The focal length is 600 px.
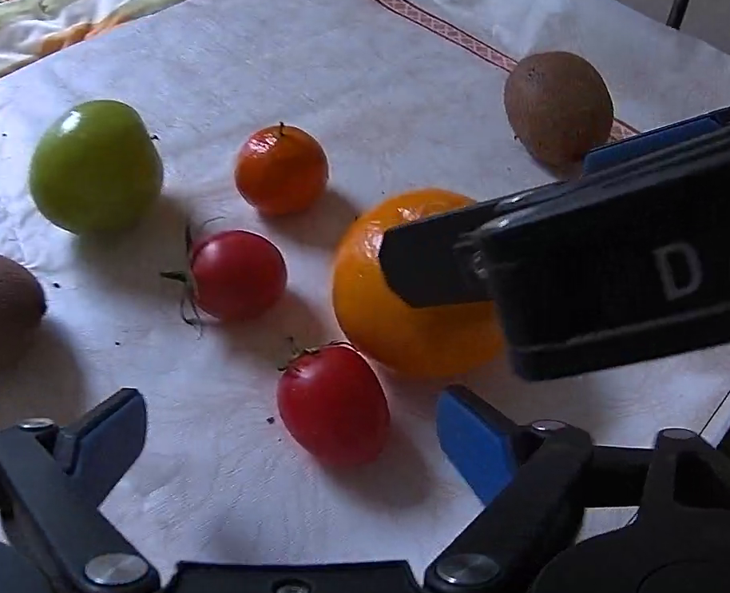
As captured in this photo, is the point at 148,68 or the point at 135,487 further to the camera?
the point at 148,68

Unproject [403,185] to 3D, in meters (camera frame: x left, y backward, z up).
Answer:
(-0.017, -0.257, 0.048)

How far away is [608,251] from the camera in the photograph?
0.067 meters

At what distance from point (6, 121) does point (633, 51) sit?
0.353 metres

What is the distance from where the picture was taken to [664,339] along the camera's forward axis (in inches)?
2.57

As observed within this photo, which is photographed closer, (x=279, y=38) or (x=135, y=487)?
(x=135, y=487)

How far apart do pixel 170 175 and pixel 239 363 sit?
108 mm

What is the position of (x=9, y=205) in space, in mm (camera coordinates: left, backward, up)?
(164, -239, 41)

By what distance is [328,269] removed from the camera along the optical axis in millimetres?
224

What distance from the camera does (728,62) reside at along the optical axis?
23.8 cm

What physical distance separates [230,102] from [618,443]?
24.3 cm

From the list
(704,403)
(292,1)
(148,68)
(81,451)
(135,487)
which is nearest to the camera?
(81,451)

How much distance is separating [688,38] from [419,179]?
16.3 cm

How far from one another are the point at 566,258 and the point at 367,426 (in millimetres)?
108

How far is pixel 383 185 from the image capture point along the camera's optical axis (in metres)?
0.256

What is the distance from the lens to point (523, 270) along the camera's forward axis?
0.238 feet

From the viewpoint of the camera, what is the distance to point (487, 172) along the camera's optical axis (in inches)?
10.45

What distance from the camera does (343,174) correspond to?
0.852 feet

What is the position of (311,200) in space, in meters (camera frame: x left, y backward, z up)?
(0.021, -0.236, 0.038)

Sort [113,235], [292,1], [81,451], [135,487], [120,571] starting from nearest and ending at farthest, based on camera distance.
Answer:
[120,571] → [81,451] → [135,487] → [113,235] → [292,1]

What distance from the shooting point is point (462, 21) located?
1.189ft

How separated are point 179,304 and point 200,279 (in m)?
0.025

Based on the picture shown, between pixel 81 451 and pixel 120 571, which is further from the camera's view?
pixel 81 451
